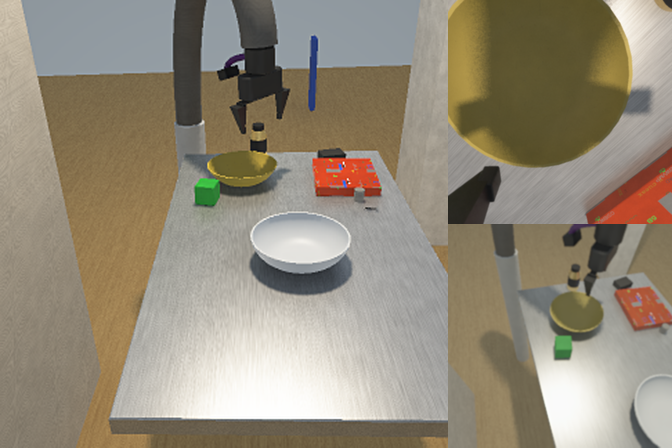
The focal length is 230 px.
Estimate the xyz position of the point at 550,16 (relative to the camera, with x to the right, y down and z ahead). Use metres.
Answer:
(-0.008, -0.082, 0.199)

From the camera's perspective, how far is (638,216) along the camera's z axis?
0.268 metres

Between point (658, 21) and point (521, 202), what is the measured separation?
0.246 metres

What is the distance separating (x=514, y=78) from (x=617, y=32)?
104mm

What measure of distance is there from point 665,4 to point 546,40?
0.349 ft

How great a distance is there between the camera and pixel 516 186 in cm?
27.1

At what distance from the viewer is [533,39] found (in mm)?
210

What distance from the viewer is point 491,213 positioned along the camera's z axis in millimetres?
283

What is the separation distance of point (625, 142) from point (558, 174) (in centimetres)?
8.4

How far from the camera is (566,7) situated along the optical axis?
0.188 meters

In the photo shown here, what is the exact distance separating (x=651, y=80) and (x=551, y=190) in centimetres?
16.7

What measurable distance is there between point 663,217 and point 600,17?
0.233 meters

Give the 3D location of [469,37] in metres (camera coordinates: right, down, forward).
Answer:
(-0.076, -0.063, 0.191)

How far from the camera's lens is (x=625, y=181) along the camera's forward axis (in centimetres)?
27.7

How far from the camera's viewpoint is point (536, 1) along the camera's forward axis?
18.7cm

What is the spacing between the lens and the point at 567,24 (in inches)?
7.91

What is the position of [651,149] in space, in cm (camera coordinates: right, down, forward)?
(10.4, 4.3, 26.3)

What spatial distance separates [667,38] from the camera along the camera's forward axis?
0.221 meters
